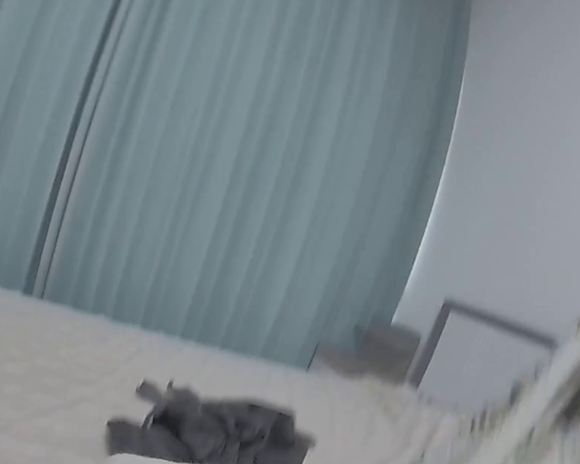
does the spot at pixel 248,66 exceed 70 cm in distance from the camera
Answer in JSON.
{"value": true}

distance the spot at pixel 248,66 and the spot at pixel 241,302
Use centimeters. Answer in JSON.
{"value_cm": 98}

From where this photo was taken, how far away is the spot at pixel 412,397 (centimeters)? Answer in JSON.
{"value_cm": 150}

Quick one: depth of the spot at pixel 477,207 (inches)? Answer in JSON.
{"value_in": 74}

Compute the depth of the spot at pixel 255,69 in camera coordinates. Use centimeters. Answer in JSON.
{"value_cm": 156}

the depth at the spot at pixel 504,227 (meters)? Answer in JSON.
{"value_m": 1.71}

